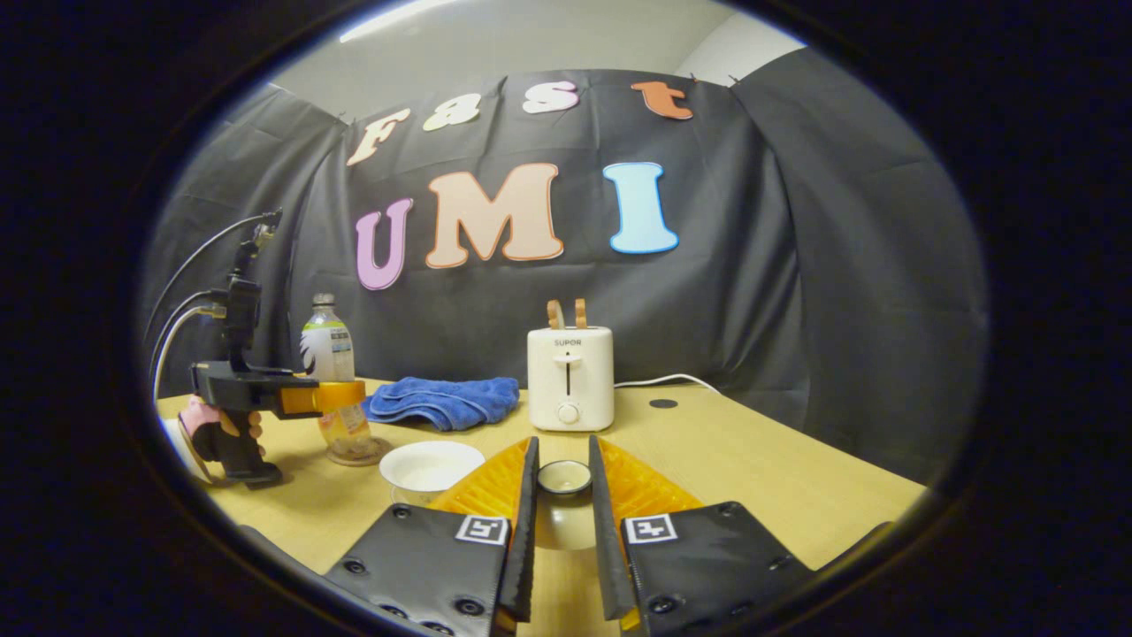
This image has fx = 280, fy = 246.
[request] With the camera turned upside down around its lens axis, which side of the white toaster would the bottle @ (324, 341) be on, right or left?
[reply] Right.
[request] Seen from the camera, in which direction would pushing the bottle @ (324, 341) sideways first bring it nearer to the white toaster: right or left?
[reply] Right.
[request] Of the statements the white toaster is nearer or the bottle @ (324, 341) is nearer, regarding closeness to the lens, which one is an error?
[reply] The white toaster is nearer.
